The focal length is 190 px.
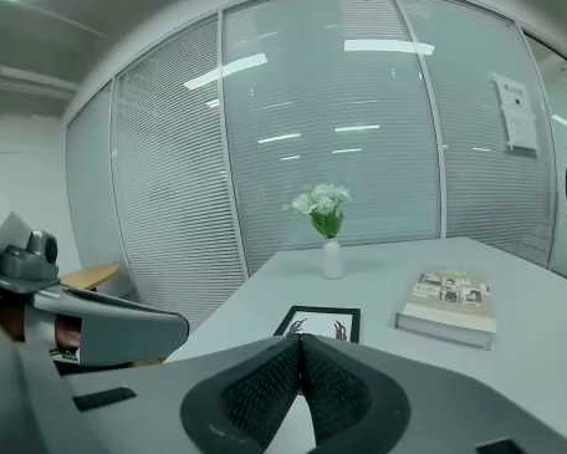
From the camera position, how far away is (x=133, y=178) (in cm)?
117.6

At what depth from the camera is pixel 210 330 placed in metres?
0.357

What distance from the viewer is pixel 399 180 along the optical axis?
0.798 meters

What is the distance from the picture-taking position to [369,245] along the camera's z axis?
0.836 meters

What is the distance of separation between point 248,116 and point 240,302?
35.64 inches

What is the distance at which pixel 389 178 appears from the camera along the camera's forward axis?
80.9 cm

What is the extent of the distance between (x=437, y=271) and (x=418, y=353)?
0.265 m

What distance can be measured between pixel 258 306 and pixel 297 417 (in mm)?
294

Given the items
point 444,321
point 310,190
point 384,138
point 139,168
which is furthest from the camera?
point 139,168

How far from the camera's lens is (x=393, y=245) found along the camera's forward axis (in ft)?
2.557

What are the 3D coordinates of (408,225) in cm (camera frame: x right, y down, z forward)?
(61.6, -1.4, 81.6)

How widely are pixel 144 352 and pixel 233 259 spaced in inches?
39.56

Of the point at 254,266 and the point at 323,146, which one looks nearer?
the point at 323,146

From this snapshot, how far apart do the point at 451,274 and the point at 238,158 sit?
39.92 inches

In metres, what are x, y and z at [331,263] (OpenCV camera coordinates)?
(0.141, 0.106, 0.533)

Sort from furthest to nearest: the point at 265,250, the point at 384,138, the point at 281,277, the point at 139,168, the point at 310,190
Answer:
1. the point at 139,168
2. the point at 265,250
3. the point at 384,138
4. the point at 281,277
5. the point at 310,190

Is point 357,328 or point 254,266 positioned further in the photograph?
point 254,266

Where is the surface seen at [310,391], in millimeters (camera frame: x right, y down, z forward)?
(13, 92, 82)

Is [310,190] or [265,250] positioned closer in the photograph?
[310,190]

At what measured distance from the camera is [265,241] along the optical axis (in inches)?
39.30

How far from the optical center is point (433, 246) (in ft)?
2.174

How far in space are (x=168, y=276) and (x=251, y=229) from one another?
76.4cm

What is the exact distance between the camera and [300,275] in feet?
1.973
